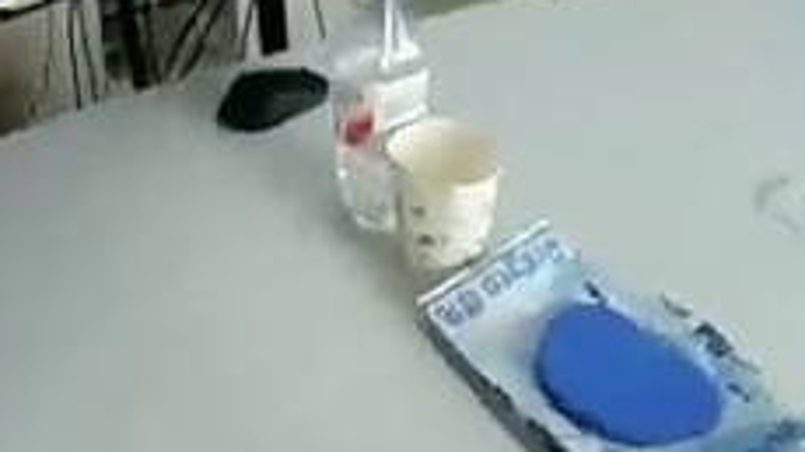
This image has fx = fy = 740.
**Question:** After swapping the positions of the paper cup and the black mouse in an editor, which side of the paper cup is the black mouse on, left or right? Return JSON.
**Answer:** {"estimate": "right"}

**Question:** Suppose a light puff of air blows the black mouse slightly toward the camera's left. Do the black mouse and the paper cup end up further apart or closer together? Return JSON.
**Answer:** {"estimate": "further apart"}

